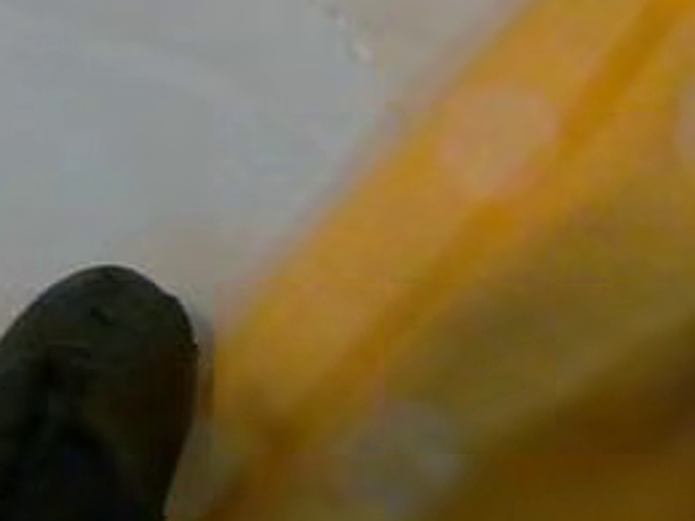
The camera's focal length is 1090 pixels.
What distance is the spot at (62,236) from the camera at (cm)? 11.1 cm.
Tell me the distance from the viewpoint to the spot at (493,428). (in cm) 9.9 cm.
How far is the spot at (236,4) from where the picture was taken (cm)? 10.8 cm.
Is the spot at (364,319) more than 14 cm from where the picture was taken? No.
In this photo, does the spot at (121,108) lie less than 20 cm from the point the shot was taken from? Yes.
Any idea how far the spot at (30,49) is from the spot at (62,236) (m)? 0.020 m.
